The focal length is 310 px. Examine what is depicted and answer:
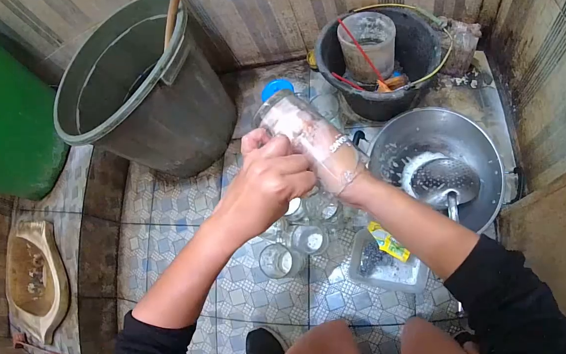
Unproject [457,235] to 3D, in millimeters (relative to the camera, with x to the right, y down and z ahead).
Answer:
(181, 62, 276)

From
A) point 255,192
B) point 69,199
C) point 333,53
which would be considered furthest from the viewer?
point 69,199

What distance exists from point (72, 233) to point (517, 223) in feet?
3.793

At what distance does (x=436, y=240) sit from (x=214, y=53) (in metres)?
0.785

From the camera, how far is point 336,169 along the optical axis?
312 mm

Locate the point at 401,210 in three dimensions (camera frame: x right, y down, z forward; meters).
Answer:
(0.122, 0.035, 0.295)

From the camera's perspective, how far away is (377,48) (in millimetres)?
620

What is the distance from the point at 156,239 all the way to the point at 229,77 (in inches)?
21.85

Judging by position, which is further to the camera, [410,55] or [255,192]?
[410,55]

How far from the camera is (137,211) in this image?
905mm

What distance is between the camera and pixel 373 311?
0.632m

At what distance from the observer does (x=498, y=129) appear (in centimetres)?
66.3

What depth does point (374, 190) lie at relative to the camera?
303 millimetres

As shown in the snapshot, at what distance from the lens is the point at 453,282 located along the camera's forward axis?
0.959 feet

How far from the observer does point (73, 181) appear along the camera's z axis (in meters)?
0.820

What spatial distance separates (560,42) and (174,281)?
2.382ft

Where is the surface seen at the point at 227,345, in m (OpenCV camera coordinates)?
(-0.155, 0.441, 0.706)

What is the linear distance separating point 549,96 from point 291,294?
742mm

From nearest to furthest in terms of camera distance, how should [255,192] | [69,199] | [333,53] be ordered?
1. [255,192]
2. [333,53]
3. [69,199]

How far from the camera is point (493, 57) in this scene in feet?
2.262

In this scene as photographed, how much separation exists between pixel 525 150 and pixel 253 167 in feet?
2.215

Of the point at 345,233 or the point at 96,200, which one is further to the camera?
the point at 96,200
